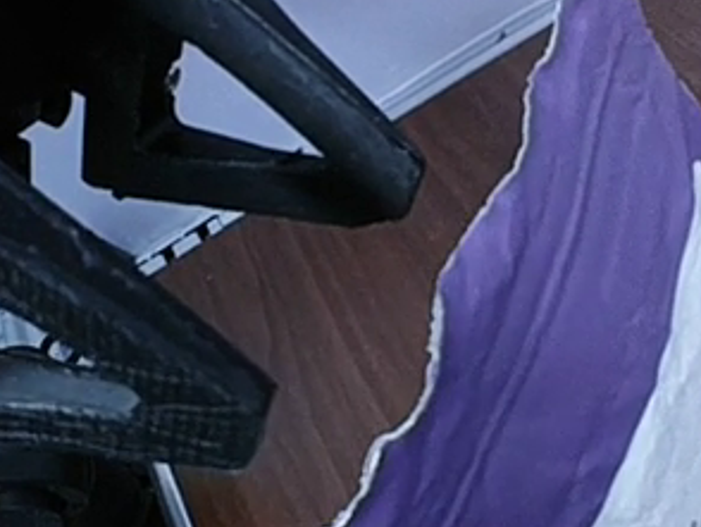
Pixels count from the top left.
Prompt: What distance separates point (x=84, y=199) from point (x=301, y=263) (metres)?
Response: About 0.171 m, straight-line.

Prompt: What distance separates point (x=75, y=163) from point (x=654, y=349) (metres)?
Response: About 0.464 m, straight-line.

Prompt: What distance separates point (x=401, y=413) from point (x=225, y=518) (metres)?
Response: About 0.114 m, straight-line.

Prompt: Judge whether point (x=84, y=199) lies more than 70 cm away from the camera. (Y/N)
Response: N

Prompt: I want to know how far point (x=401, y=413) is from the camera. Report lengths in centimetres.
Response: About 43.3 cm.

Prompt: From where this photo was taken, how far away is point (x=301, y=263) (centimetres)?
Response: I'd estimate 50.8 cm.

